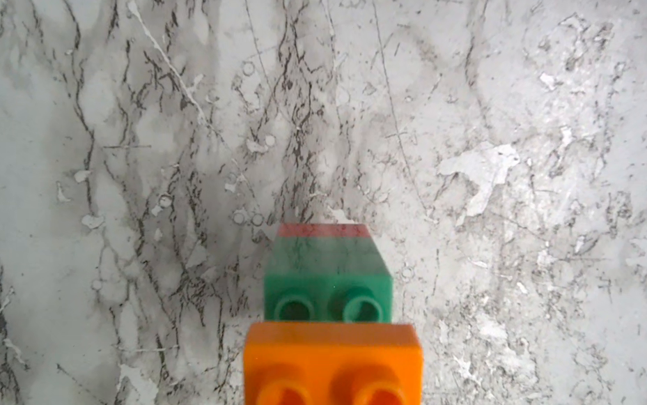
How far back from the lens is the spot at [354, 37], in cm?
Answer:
18.9 cm
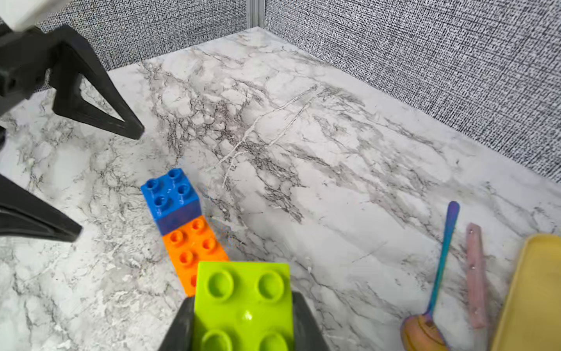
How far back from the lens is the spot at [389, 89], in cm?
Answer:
57.5 cm
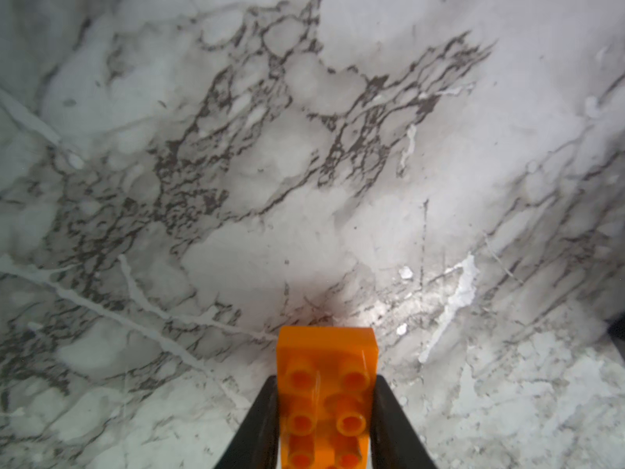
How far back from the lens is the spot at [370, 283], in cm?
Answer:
9.8 cm
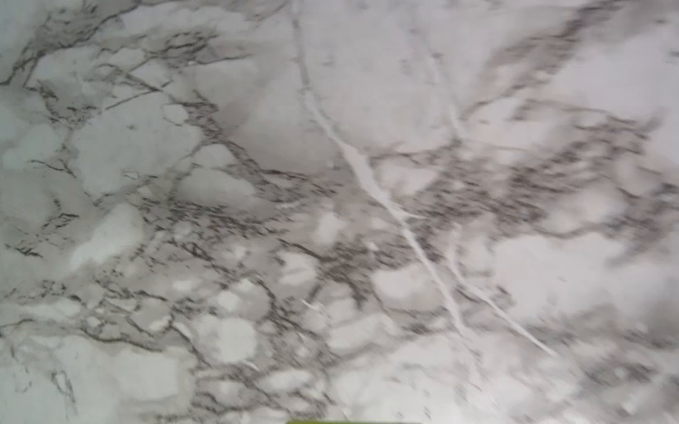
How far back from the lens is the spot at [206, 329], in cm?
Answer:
18.1 cm
